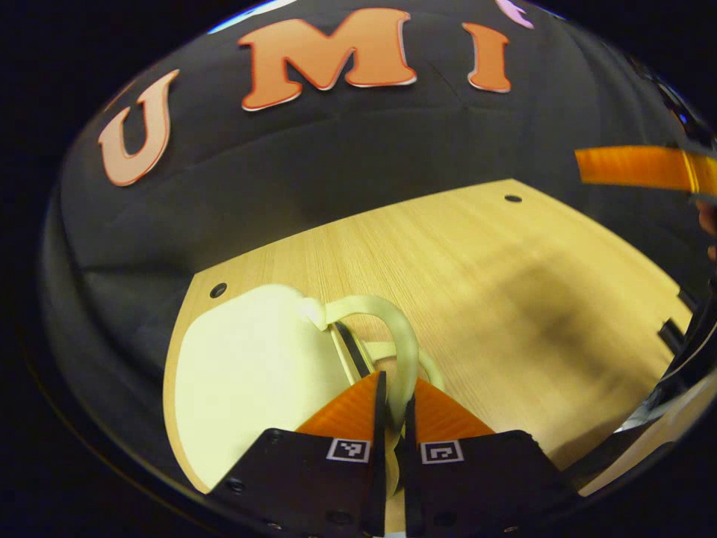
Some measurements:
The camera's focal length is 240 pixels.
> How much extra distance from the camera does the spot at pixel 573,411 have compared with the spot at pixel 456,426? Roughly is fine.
It's 7 centimeters deeper.
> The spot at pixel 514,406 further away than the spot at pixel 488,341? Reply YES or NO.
NO
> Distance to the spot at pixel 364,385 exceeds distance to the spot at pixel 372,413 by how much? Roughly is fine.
Just about 3 centimeters.
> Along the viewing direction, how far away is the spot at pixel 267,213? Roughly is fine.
About 59 centimeters.
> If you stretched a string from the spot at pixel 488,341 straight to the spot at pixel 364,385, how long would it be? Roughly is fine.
Estimated: 24 centimeters.
